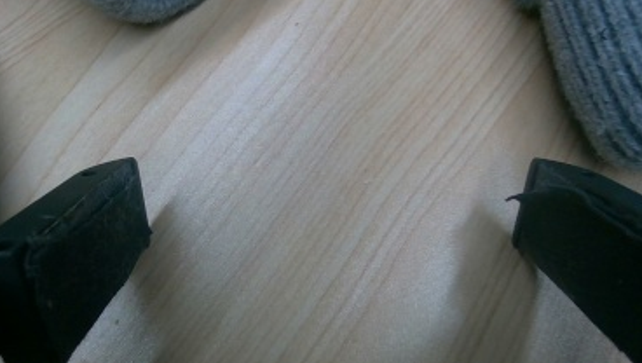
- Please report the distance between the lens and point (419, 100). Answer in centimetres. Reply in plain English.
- The distance between the lens and point (419, 100) is 11.3 centimeters.
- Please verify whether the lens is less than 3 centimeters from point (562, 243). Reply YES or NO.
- NO
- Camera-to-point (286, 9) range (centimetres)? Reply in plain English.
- Looking through the camera, point (286, 9) is about 12.3 centimeters away.
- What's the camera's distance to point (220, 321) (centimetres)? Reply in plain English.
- Point (220, 321) is at a depth of 8.8 centimeters.
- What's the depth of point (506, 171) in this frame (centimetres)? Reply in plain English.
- Point (506, 171) lies at roughly 10.6 centimeters from the camera.
